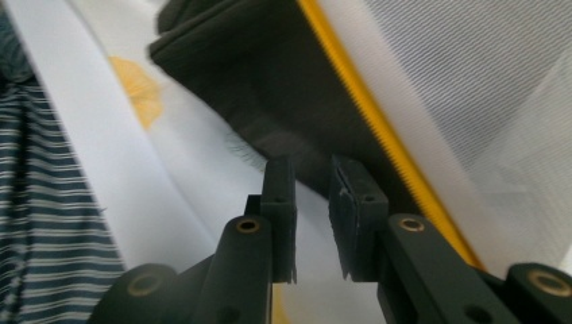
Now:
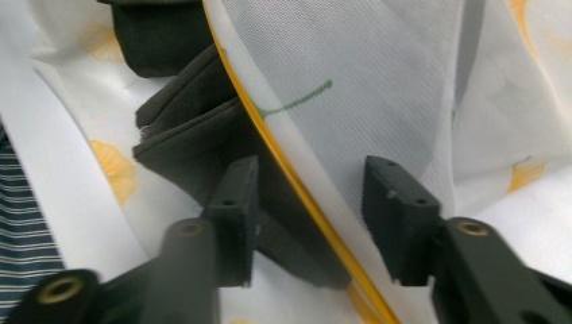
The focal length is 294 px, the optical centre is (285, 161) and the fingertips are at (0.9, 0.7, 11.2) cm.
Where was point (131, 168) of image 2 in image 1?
[155, 89]
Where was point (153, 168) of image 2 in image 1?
[173, 73]
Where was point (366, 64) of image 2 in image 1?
out of view
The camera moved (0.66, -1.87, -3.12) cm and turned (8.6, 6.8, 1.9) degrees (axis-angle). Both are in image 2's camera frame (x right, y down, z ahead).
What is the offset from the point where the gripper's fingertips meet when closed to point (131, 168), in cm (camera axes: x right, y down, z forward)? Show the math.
Match in image 1: (155, 89)
Lens distortion: small
Corrected for the turn = (155, 89) rotated by (-8.6, -6.8, -1.9) degrees = (113, 137)
Shift in y = 137 - 168 = -31 px
Pixels from centre = 137 - 161 = -24 px
Depth = (focal length * move down - pixels from centre * move ahead) / shift = (294 * (-1.87) - (-24) * (-3.12)) / (-31) = (-549.78 - 74.88) / (-31) = -624.66 / (-31) = 20.2 cm
Right of the camera = (x - centre x) * depth / focal length = (131 - 285) * 20.2 / 294 = -10.6 cm
Down from the camera = (y - centre y) * depth / focal length = (168 - 161) * 20.2 / 294 = 0.5 cm
From the fingertips = (right, down, depth) - fingertips = (-10.6, 0.5, 20.2) - (0.9, 0.7, 11.2) = (-11.5, -0.2, 9.0) cm
Between the fingers? no
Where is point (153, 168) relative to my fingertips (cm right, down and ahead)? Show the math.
Match in image 1: (173, 73)
Lens distortion: small
Corrected for the turn = (173, 73) rotated by (-8.6, -6.8, -1.9) degrees = (133, 120)
Shift in y = 120 - 168 = -48 px
Pixels from centre = 120 - 161 = -41 px
Depth = (focal length * move down - pixels from centre * move ahead) / shift = (294 * (-1.87) - (-41) * (-3.12)) / (-48) = (-549.78 - 127.92) / (-48) = -677.7 / (-48) = 14.1 cm
Right of the camera = (x - centre x) * depth / focal length = (153 - 285) * 14.1 / 294 = -6.3 cm
Down from the camera = (y - centre y) * depth / focal length = (168 - 161) * 14.1 / 294 = 0.3 cm
From the fingertips = (right, down, depth) - fingertips = (-6.3, 0.3, 14.1) - (0.9, 0.7, 11.2) = (-7.2, -0.4, 2.9) cm
Between the fingers? no
